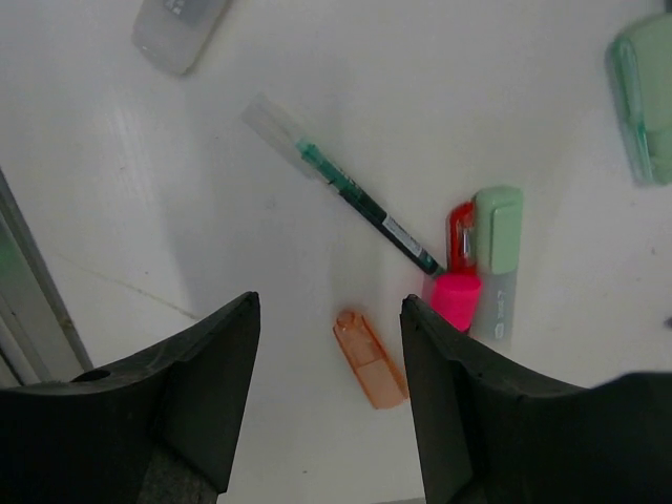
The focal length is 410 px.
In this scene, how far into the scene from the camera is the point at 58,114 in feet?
0.566

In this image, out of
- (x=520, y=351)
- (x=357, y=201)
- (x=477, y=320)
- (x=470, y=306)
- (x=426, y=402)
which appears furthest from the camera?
(x=520, y=351)

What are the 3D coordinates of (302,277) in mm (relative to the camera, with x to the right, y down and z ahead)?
(-23, 16, 229)

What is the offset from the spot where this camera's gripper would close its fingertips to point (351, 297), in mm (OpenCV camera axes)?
(9, 9, 90)

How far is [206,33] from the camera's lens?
0.519 feet

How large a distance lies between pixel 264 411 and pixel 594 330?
0.232m

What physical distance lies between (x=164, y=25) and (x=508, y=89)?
0.147 meters

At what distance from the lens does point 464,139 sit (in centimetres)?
19.7

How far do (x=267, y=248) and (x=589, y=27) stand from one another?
17.9 centimetres

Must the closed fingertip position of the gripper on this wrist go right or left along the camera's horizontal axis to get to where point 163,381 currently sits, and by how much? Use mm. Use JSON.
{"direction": "left", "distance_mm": 27}

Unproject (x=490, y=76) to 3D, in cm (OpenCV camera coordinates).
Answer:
(6.5, -7.7, 18.2)

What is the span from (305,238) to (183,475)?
14.4 cm

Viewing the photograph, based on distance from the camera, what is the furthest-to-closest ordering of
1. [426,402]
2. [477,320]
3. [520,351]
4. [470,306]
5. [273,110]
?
[520,351] → [477,320] → [470,306] → [273,110] → [426,402]

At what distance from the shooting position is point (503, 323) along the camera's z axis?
24.8cm

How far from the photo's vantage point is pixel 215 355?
0.326ft

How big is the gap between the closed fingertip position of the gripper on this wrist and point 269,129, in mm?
86

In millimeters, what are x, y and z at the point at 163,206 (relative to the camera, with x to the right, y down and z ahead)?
(-88, -21, 199)

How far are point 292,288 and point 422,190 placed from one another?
0.292 ft

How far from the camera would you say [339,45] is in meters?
0.170

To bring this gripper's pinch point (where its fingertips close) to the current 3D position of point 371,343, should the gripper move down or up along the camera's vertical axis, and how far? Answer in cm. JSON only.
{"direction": "down", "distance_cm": 3.8}

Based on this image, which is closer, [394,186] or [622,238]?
[394,186]

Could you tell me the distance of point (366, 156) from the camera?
19.6 centimetres

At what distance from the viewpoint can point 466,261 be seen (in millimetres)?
225

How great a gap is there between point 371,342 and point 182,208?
0.429 ft

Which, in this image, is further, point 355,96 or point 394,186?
point 394,186

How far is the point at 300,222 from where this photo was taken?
21.1 centimetres

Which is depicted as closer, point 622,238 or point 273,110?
point 273,110
